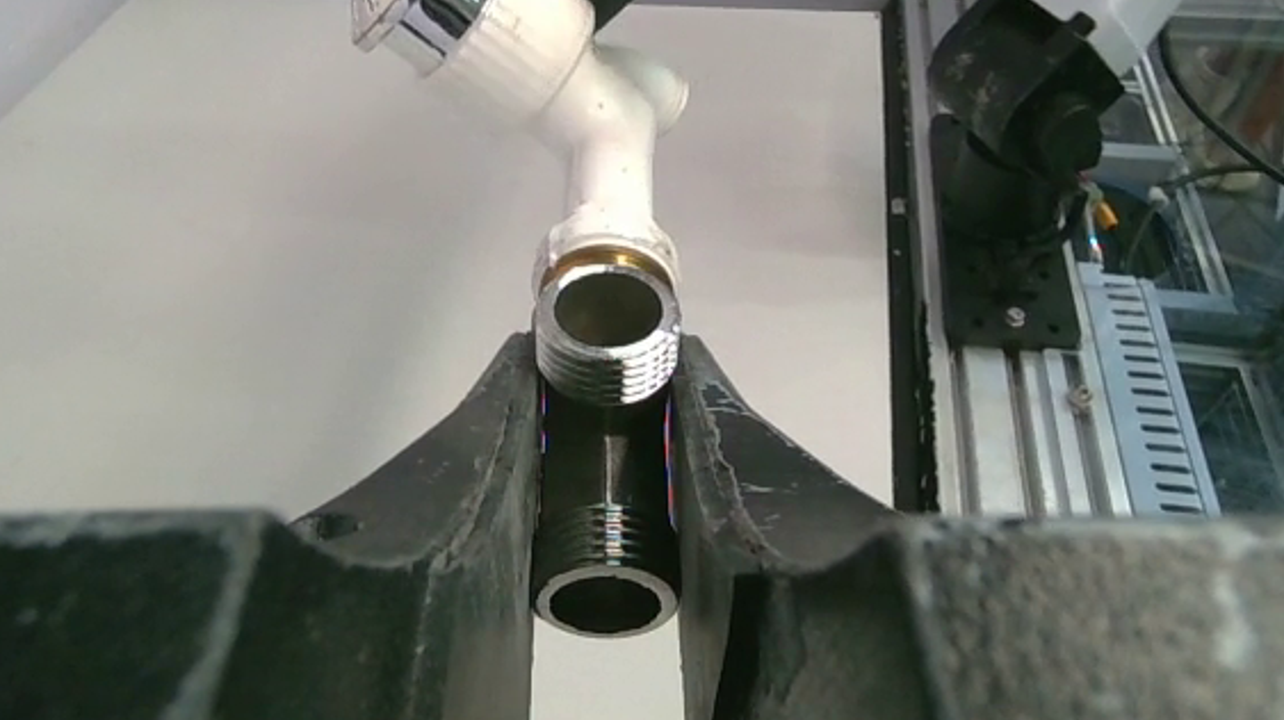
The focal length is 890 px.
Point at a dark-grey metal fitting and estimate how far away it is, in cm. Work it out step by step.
Pixel: (605, 545)
Edge pixels: (605, 406), (605, 636)
Size in the image = 636 - 406 = 230 px
True size ~ 3.2 cm
Depth = focal length * true size / size in the image = 890 * 3.2 / 230 = 12.4 cm
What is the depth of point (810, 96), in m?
0.667
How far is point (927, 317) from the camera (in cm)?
51.1
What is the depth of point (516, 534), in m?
0.097
